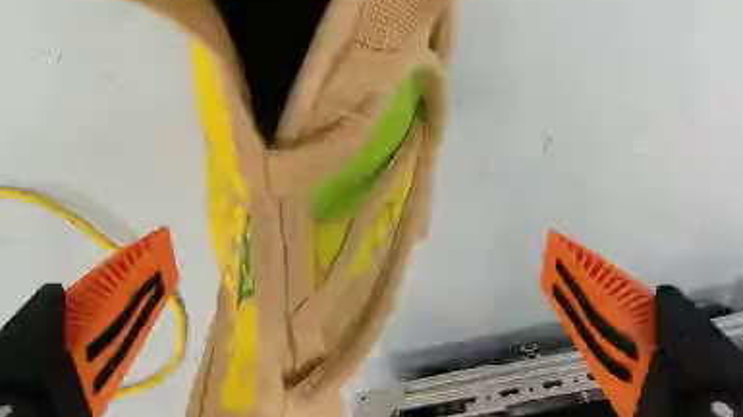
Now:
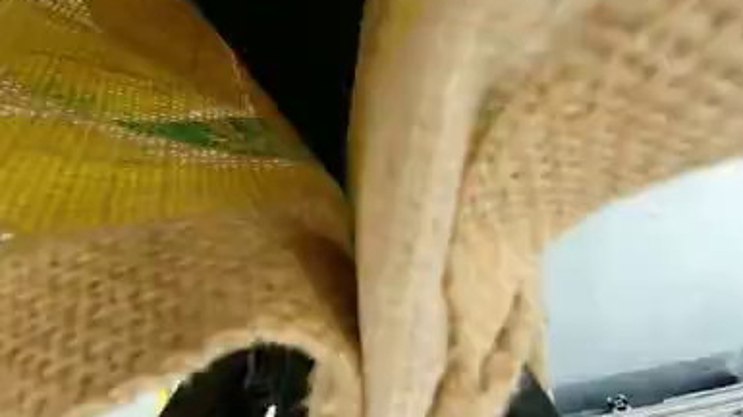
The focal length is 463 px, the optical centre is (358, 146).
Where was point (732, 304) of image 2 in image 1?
[726, 237]
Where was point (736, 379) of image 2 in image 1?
[729, 310]
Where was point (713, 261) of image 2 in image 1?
[708, 196]
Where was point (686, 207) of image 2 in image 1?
[682, 143]
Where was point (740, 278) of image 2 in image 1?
[735, 213]
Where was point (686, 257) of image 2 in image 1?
[681, 193]
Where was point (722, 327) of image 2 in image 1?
[716, 260]
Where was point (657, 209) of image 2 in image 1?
[653, 146]
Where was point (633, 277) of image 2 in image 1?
[630, 213]
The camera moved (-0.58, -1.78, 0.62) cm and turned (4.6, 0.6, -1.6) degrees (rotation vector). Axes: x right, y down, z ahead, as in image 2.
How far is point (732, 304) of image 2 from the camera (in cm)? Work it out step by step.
In image 1: (726, 237)
Lens distortion: small
Corrected for the turn = (726, 237) rotated by (-4.6, -0.6, 1.6) degrees = (722, 286)
Parallax in y = 286 - 304 = -18 px
Pixels from centre = 286 - 146 = 140 px
Depth = (focal length * move down - pixels from centre * move ahead) / parallax = (463 * (-1.78) - 140 * 0.62) / (-18) = (-824.14 - 86.8) / (-18) = -910.94 / (-18) = 50.6 cm
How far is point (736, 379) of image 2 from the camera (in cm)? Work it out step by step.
In image 1: (729, 310)
Lens distortion: small
Corrected for the turn = (729, 310) rotated by (-4.6, -0.6, 1.6) degrees = (728, 362)
Parallax in y = 362 - 379 = -17 px
Pixels from centre = 362 - 146 = 216 px
Depth = (focal length * move down - pixels from centre * move ahead) / parallax = (463 * (-1.78) - 216 * 0.62) / (-17) = (-824.14 - 133.92) / (-17) = -958.06 / (-17) = 56.4 cm
